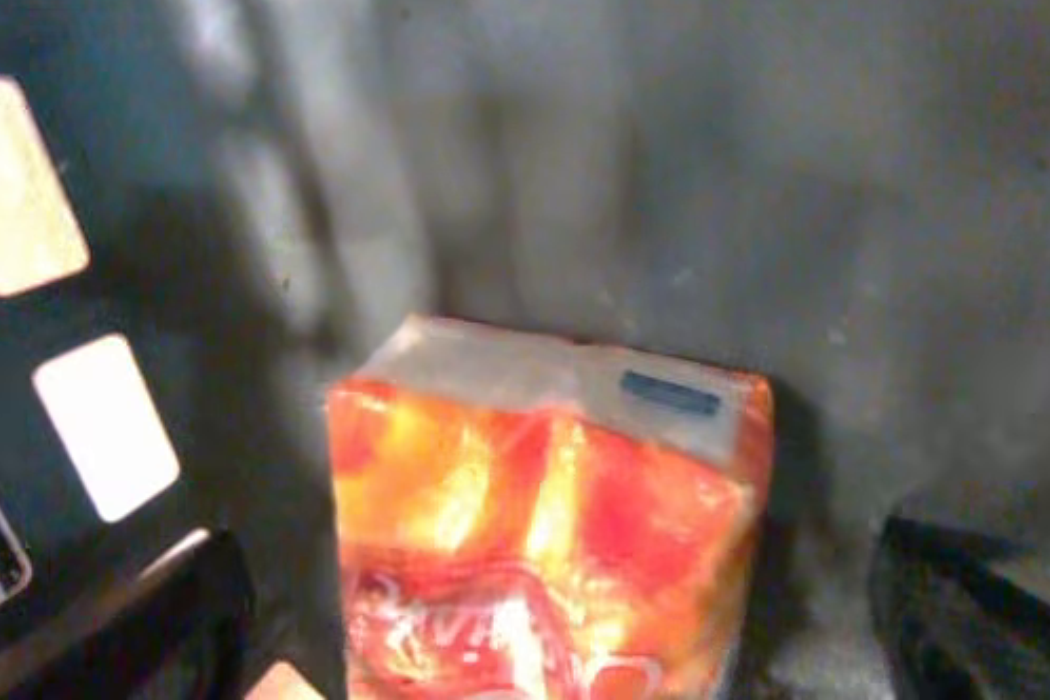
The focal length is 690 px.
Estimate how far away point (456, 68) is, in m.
0.084
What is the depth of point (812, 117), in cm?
7.5
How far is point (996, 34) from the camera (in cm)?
6.7
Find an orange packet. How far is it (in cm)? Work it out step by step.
Position in the image: (549, 542)
Edge pixels: (336, 509), (762, 509)
Apparent span = 762 - 336 = 426 px
Physical span ≈ 5.2 cm
Depth = focal length * physical span / apparent span = 690 * 5.2 / 426 = 8.4 cm
